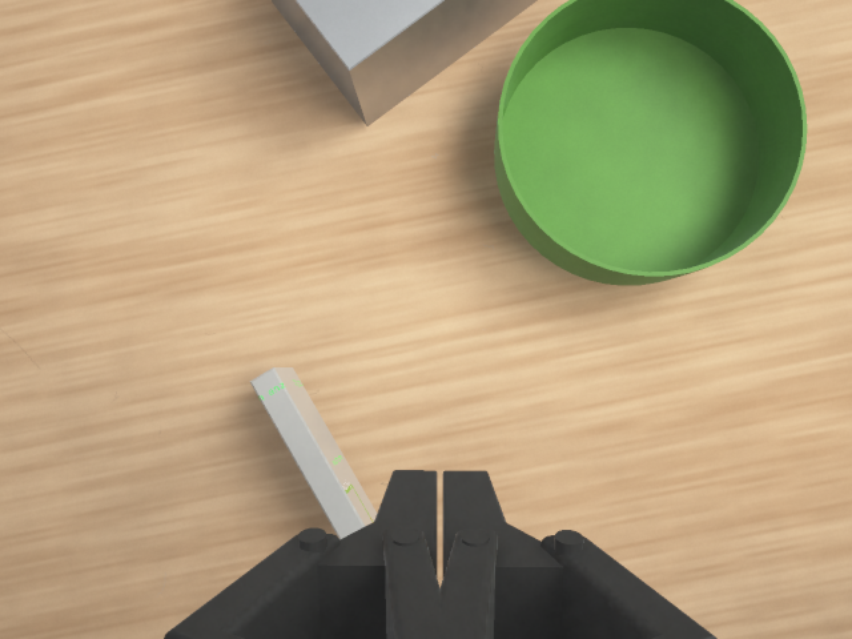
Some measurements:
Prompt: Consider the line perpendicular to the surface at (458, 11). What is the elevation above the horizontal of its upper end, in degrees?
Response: 0

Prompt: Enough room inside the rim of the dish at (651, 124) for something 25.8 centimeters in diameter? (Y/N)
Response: N

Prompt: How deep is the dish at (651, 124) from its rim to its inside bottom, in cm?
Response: 3.6

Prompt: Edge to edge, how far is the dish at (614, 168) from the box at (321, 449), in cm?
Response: 12.0

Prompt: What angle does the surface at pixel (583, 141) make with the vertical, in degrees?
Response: 90

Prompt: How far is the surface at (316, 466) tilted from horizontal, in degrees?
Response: 0

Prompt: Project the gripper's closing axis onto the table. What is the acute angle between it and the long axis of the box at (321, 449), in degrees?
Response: 59

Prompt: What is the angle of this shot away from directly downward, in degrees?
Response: 5

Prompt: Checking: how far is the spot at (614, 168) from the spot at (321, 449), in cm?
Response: 18.0

